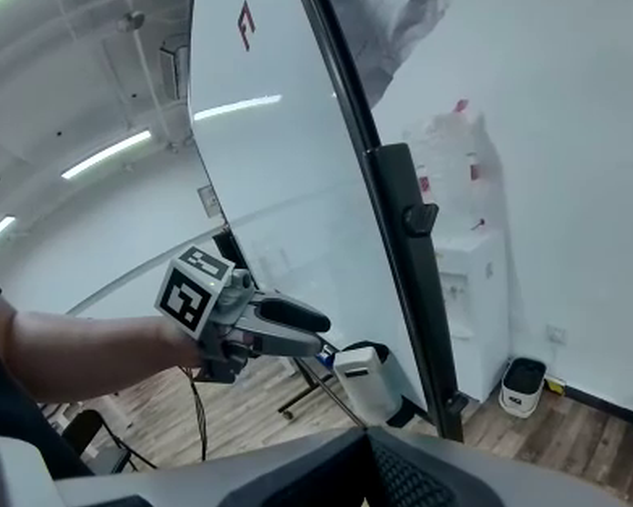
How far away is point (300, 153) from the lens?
297 millimetres

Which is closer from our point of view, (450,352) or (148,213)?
(450,352)

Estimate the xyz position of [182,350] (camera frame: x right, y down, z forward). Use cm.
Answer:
(-17.3, 11.3, 28.0)

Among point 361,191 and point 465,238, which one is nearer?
point 361,191

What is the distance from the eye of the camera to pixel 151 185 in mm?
4215

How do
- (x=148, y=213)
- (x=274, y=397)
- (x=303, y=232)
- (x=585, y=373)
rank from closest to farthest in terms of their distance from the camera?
(x=303, y=232), (x=585, y=373), (x=274, y=397), (x=148, y=213)

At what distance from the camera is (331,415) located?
51.91 inches

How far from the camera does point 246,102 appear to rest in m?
0.389

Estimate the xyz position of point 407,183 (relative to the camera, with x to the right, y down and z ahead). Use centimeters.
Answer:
(6.5, -5.4, 17.5)

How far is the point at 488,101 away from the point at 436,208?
3.208ft

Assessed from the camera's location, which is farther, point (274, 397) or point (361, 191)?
point (274, 397)

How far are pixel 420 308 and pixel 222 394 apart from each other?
2438 millimetres

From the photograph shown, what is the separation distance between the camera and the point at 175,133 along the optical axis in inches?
157.81

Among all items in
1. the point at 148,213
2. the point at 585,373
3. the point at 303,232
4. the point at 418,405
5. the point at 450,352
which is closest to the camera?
the point at 450,352

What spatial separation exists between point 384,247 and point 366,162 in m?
0.076

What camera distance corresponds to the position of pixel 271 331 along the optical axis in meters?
0.264

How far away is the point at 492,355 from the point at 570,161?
90.8 cm

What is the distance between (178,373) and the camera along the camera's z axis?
284.9 centimetres

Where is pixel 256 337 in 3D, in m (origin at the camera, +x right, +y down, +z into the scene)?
(-0.069, 0.090, 0.260)

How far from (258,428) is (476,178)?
196.9 centimetres

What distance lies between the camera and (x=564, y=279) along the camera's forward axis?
670 mm

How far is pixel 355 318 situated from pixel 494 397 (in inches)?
47.09

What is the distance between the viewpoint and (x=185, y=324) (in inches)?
10.06
